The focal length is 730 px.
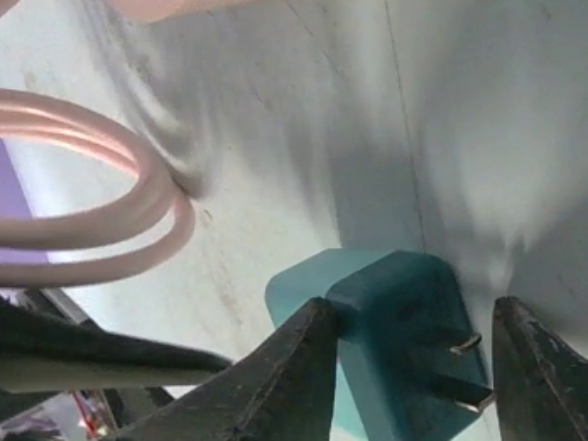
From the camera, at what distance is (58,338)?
7.40 inches

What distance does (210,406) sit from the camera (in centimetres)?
9.2

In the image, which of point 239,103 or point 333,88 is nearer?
point 333,88

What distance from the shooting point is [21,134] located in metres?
0.261

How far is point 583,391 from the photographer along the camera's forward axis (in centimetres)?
8.7

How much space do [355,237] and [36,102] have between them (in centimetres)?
13.3

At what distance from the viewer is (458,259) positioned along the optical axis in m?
0.153

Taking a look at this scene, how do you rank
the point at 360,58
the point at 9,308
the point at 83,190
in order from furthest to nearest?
the point at 83,190
the point at 9,308
the point at 360,58

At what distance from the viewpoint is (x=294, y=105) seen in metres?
0.184

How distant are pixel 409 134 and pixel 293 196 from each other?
2.33 inches

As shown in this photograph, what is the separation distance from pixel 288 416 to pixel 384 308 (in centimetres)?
5.4

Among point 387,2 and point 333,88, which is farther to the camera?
point 333,88

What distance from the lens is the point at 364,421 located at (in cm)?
15.7

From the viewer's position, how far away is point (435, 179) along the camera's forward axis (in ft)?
0.488

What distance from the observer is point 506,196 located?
133 mm

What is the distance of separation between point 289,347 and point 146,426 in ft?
0.101

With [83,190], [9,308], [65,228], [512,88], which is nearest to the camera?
[512,88]

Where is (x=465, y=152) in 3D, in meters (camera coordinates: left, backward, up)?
(-0.033, -0.138, 0.013)

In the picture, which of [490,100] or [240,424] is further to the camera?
[490,100]

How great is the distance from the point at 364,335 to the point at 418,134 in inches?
1.67

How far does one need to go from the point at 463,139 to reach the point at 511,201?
15mm

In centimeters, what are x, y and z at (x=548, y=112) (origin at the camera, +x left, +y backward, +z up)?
(-4.3, -11.7, 1.8)

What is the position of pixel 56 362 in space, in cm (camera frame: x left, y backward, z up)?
(5.7, -19.0, -3.5)
